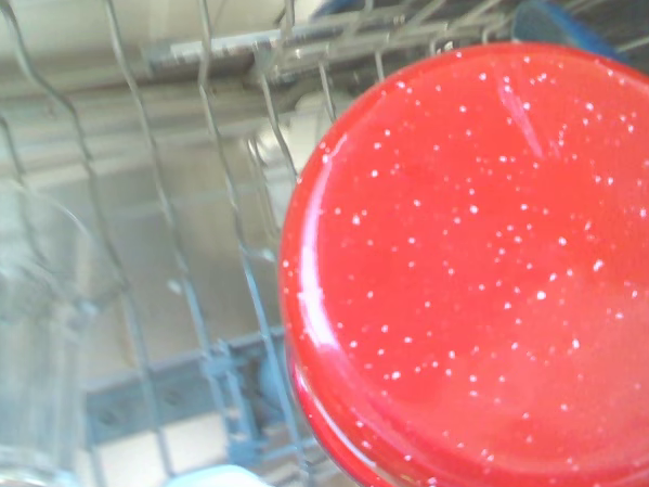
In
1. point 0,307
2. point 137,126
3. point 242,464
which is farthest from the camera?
point 137,126

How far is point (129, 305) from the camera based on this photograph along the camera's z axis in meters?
0.62

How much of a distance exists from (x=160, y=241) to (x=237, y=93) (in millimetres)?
167

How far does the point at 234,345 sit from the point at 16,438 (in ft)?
0.45

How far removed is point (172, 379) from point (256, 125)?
35.3 centimetres

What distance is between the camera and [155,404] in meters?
0.36

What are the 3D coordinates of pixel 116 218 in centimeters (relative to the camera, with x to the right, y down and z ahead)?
(-19.7, -2.4, 62.3)

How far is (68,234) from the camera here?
275 millimetres

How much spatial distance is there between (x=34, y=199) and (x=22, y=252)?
0.03 m

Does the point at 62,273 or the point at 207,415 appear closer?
the point at 62,273

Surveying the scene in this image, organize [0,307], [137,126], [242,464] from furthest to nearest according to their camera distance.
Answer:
[137,126] > [242,464] > [0,307]

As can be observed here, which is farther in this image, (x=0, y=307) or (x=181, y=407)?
(x=181, y=407)

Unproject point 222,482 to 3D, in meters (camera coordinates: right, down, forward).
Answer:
(-0.038, 0.089, 0.244)

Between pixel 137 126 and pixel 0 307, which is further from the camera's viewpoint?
pixel 137 126

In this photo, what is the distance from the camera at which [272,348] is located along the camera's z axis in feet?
1.11

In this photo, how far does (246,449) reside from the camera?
0.32 meters

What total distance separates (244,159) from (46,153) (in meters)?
0.18

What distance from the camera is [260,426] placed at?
343 millimetres

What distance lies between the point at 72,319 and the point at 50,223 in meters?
0.04

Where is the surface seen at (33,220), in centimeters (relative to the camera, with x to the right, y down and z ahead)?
(-11.7, -0.9, 26.6)

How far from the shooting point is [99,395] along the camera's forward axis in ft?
1.16

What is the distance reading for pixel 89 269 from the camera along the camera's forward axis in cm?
27.3

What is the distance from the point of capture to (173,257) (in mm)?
640
